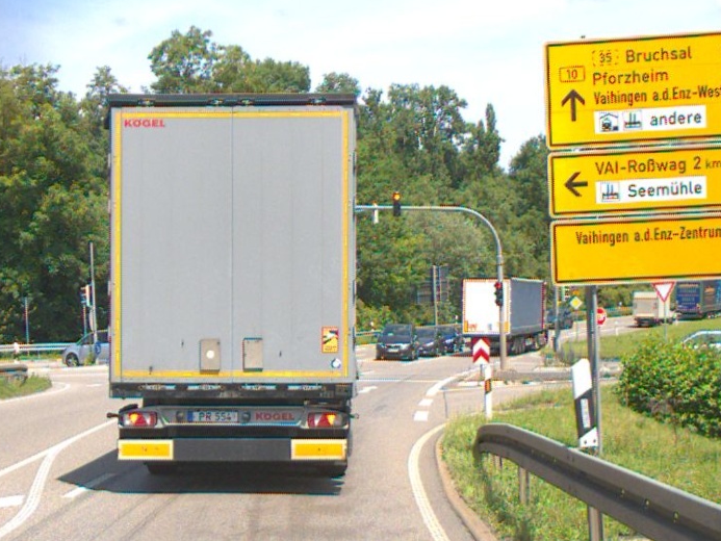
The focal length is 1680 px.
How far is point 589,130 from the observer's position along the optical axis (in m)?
20.8

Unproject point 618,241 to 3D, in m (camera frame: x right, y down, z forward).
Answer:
(3.12, -0.33, 20.73)

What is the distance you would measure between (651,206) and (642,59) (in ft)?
5.55

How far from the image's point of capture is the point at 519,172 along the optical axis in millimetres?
20824

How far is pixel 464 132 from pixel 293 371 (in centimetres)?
526

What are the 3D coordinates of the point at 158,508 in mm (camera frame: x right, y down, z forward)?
(-1951, 2194, 16120)

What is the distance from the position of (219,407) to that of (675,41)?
6.94 metres

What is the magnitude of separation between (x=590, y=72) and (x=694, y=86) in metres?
1.24

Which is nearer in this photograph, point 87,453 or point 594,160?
point 594,160

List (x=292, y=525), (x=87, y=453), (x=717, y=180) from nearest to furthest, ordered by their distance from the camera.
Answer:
1. (x=292, y=525)
2. (x=717, y=180)
3. (x=87, y=453)

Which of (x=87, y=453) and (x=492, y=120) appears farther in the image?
(x=87, y=453)

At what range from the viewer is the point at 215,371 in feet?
55.5

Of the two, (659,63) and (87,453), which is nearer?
(659,63)

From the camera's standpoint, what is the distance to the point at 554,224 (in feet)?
68.3

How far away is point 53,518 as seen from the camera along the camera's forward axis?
48.7ft

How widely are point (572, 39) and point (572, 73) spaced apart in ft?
1.61

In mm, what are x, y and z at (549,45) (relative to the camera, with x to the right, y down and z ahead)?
(2284, -2607, 20843)

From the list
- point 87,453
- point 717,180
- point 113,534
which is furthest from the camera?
point 87,453

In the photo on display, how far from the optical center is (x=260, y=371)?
16883mm

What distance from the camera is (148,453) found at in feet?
55.4

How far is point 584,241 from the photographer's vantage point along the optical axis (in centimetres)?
2076

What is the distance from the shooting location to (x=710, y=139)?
823 inches

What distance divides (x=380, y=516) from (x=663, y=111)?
7564 mm
